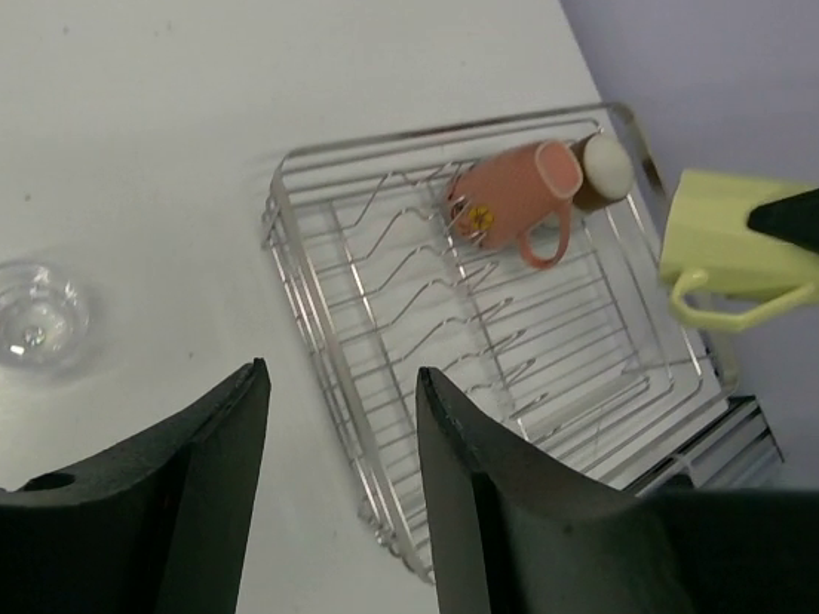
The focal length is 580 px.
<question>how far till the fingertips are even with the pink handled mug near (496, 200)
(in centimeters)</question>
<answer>30.9cm.</answer>
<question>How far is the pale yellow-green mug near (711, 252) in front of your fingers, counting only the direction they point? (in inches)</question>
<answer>6.6in.</answer>
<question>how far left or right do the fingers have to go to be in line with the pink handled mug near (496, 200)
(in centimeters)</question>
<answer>11.5cm to the right.</answer>
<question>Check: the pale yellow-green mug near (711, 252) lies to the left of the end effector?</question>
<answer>Nope.</answer>
